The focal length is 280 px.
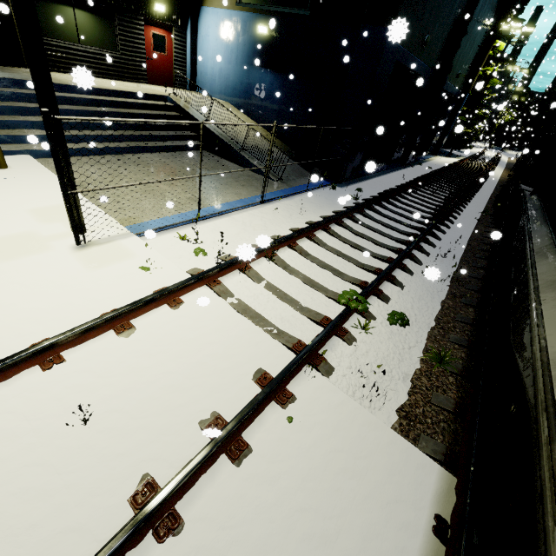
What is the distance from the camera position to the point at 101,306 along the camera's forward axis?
382cm

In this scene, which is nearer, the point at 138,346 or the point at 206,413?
the point at 206,413

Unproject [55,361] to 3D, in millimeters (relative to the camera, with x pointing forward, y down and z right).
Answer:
(3035, 915, -2433)

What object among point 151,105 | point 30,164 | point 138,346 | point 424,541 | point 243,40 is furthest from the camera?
point 243,40

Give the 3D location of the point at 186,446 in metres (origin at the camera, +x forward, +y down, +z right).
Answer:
(2.65, 1.61, -0.88)

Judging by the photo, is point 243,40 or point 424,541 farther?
point 243,40

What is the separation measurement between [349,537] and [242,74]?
16348mm

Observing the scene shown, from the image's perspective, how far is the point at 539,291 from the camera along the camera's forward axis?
3506 mm

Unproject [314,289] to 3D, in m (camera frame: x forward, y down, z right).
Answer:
(5.20, 0.22, 0.67)

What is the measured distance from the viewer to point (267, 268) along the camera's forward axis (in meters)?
5.40

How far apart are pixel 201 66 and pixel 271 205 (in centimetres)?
1149

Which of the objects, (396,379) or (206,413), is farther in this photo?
(396,379)

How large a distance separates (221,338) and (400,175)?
15.8 metres

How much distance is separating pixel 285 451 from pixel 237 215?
5.77 m

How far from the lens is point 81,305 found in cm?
376

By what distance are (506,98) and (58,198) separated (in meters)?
84.2

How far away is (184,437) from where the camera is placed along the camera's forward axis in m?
2.71

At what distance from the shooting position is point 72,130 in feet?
28.6

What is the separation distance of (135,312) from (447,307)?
5.81m

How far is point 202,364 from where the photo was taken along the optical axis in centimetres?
340

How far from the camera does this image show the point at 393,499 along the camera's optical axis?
2652mm

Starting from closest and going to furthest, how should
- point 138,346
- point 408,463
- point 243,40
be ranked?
point 408,463
point 138,346
point 243,40

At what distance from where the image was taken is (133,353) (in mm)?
3328
